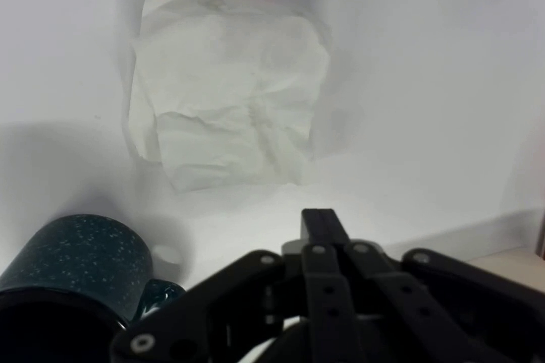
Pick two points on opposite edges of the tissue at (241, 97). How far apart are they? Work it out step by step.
Actual size ≈ 12.5 cm
Endpoints: (132, 89), (316, 103)
Apparent size = √((316 - 132)² + (103 - 89)²) = 185 px
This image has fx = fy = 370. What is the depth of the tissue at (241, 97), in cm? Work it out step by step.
Depth = focal length × actual size / apparent size = 370 × 12.5 / 185 = 25.0 cm
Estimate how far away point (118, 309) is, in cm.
21.2
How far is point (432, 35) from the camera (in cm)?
25.0
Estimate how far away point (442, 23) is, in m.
0.25
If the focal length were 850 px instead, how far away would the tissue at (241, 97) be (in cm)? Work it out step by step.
Depth = focal length × actual size / apparent size = 850 × 12.5 / 185 = 57.4 cm
